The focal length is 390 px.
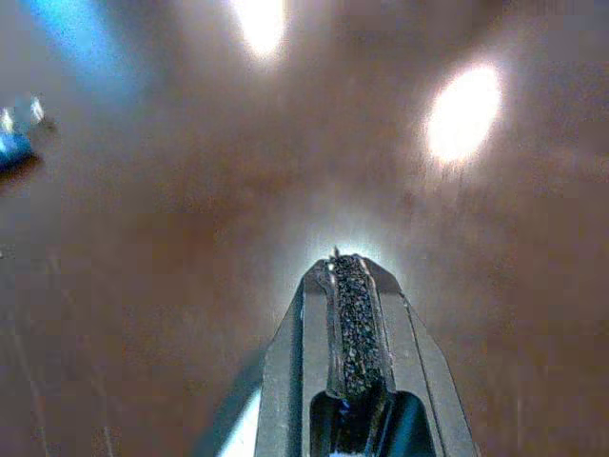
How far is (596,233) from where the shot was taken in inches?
5.87

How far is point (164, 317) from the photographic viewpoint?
143mm

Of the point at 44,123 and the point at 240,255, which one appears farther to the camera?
the point at 44,123

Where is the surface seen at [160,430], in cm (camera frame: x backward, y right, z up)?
(-11.6, -4.4, -6.3)

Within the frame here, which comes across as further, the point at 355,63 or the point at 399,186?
the point at 355,63

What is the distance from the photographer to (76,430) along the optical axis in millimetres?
118

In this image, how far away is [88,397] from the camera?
0.125 m

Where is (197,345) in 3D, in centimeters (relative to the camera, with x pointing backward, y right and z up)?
(-13.4, -3.8, -4.3)

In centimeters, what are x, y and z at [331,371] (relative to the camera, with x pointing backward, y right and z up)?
(-6.9, 0.5, -2.7)

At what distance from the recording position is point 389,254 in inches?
5.97

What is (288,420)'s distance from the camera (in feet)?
0.205

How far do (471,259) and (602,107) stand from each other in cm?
13.6

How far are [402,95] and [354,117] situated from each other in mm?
37

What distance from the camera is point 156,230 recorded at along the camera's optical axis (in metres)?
0.174

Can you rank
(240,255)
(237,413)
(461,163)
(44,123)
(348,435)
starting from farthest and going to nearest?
(44,123)
(461,163)
(240,255)
(237,413)
(348,435)

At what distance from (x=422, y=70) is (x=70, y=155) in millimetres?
225

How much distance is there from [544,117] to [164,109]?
22.6 cm

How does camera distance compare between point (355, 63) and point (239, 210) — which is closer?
point (239, 210)

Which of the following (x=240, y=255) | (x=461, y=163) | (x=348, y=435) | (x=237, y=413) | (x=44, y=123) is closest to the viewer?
(x=348, y=435)

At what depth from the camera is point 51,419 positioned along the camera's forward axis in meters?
0.121

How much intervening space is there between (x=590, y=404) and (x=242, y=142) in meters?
0.185

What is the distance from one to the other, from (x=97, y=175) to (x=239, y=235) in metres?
0.098

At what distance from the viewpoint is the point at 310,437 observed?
0.061m
